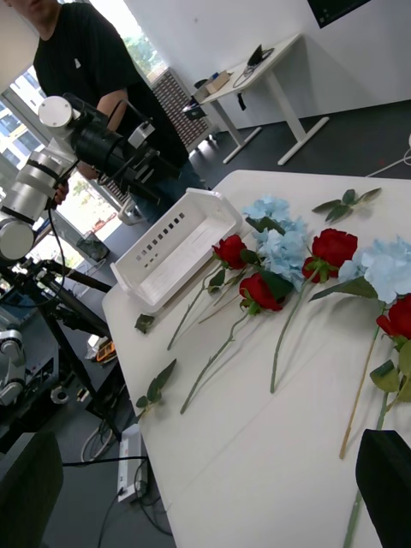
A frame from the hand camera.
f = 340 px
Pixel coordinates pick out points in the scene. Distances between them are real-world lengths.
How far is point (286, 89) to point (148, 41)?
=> My estimate is 2.20 m.
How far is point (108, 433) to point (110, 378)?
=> My estimate is 0.31 m.
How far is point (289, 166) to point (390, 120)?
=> My estimate is 0.77 m.
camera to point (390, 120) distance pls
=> 2.27 m or so.
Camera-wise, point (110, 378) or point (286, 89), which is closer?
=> Pretty sure it's point (110, 378).
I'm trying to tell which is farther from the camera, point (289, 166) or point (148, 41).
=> Point (148, 41) lies farther out.
